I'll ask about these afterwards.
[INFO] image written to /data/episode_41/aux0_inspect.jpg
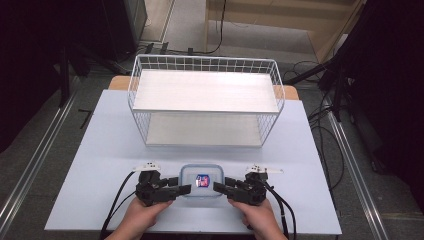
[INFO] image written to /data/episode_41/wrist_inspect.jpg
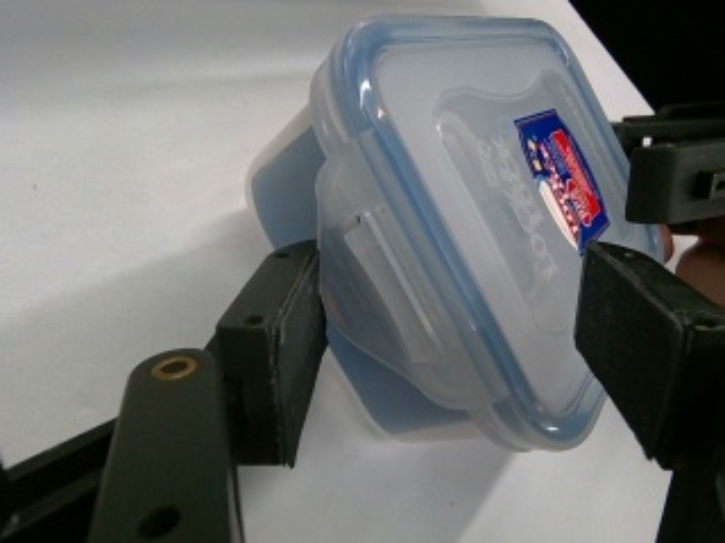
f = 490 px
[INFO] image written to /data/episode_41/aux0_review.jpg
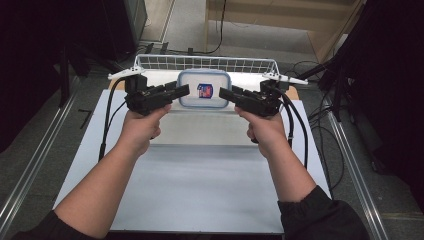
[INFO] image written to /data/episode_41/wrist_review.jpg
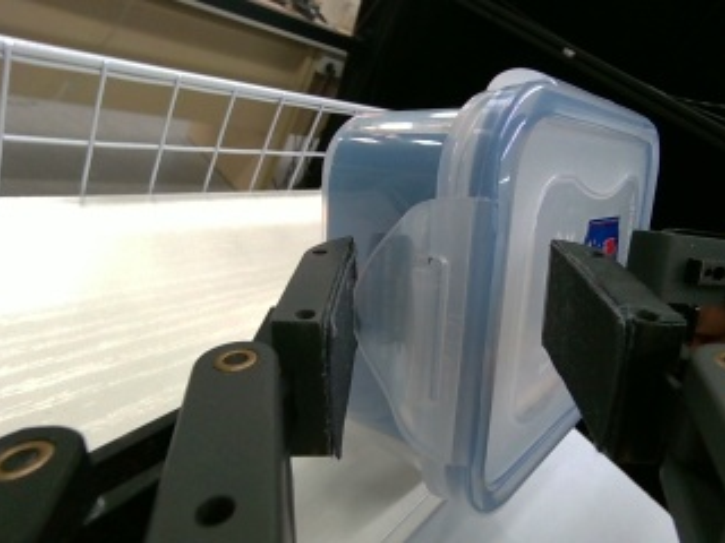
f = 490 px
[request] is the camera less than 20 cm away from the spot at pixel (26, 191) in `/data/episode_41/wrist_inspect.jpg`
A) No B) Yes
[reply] B)
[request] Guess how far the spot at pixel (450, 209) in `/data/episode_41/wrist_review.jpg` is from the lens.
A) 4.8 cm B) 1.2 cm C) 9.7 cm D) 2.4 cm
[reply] C)
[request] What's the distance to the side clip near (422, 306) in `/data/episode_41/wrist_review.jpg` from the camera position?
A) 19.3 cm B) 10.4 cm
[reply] B)
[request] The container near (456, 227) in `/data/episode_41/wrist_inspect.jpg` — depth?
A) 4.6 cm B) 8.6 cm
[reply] B)
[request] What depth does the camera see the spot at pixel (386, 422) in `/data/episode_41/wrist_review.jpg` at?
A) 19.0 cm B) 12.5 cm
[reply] B)
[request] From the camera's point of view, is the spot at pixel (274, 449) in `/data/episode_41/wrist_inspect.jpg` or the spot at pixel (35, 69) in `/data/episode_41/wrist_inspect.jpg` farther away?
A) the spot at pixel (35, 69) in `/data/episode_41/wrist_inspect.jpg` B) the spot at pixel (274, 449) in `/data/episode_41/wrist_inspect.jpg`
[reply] A)
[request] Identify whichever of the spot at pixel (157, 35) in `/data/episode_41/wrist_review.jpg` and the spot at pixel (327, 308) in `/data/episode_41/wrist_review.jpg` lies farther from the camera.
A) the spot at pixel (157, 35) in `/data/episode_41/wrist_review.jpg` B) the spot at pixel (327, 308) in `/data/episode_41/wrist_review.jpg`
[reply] A)
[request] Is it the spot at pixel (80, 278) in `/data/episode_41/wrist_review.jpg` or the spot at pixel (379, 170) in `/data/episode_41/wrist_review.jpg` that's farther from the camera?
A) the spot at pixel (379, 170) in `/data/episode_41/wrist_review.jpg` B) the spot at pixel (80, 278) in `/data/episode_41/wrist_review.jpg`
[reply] B)
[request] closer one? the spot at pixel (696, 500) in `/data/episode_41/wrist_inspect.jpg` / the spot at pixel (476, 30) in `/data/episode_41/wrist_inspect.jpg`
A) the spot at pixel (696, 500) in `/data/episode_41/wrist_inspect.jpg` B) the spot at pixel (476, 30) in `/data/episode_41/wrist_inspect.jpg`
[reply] A)
